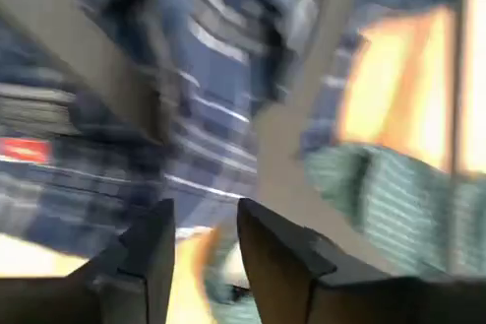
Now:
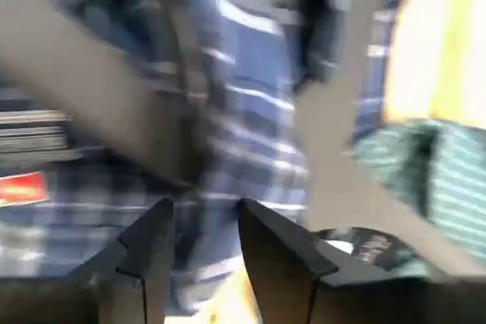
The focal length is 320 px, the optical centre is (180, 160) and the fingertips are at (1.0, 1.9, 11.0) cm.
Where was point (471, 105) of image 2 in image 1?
[413, 138]
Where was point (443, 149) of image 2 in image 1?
[377, 171]
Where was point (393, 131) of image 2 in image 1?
[340, 150]
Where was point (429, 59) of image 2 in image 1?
[380, 95]
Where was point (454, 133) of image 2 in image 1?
[388, 159]
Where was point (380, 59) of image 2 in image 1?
[332, 90]
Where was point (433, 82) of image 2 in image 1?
[381, 114]
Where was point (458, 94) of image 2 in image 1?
[402, 127]
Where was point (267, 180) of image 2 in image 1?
[218, 172]
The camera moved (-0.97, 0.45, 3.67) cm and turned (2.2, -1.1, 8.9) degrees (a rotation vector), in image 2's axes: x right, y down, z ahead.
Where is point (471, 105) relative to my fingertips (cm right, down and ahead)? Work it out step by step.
In image 1: (413, 138)
Lens distortion: small
Corrected for the turn = (413, 138) rotated by (-2.2, 1.1, -8.9) degrees = (416, 113)
Shift in x = 416 - 471 = -55 px
Pixels from centre = 416 - 180 = 236 px
Depth = (focal length * move right - pixels from centre * move ahead) / shift = (320 * (-0.97) - 236 * 3.67) / (-55) = (-310.4 - 866.12) / (-55) = -1176.52 / (-55) = 21.4 cm
Right of the camera ~ 19.8 cm
Down from the camera ~ -3.7 cm
Offset = (right, down, depth) - fingertips = (19.8, -3.7, 21.4) - (1.0, 1.9, 11.0) = (18.8, -5.6, 10.4) cm
If I closed now, would that point be between the fingertips? no
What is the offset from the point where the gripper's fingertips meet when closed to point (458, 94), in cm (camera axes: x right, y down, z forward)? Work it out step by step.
In image 1: (402, 127)
Lens distortion: small
Corrected for the turn = (402, 127) rotated by (-2.2, 1.1, -8.9) degrees = (403, 104)
Shift in x = 403 - 458 = -55 px
Pixels from centre = 403 - 180 = 223 px
Depth = (focal length * move right - pixels from centre * move ahead) / shift = (320 * (-0.97) - 223 * 3.67) / (-55) = (-310.4 - 818.41) / (-55) = -1128.81 / (-55) = 20.5 cm
Right of the camera ~ 18.1 cm
Down from the camera ~ -4.3 cm
Offset = (right, down, depth) - fingertips = (18.1, -4.3, 20.5) - (1.0, 1.9, 11.0) = (17.1, -6.2, 9.5) cm
If I closed now, would that point be between the fingertips? no
